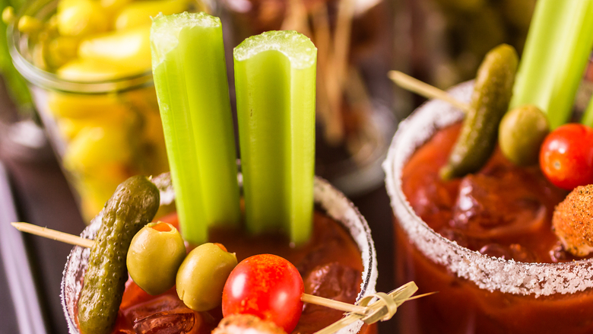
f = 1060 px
1. Please check if the red cherry tomato at x=264, y=291's width goes beyond 4 centimetres. Answer yes or no.
No.
2. depth of the small gherkin pickle at x=114, y=254
Give it in cm.
I'd estimate 30.9 centimetres.
3. Find the distance between the red cherry tomato at x=264, y=291 and the camera. Give it in cm.
Somewhere near 29.3 centimetres.
4. Figure out the length of the wooden cocktail skewer at x=90, y=243. Give it in cm.
12.2 centimetres or so.
5. Kindly provide the distance between the small gherkin pickle at x=114, y=254 and the red cherry tomato at x=264, y=291. Give it in cm.
4.9 centimetres
